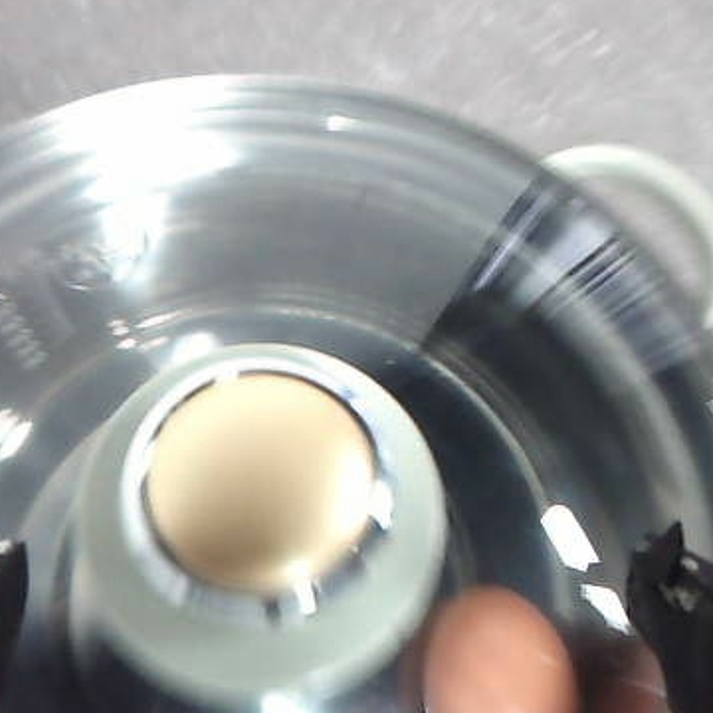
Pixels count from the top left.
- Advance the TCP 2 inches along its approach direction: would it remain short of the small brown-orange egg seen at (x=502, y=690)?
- yes
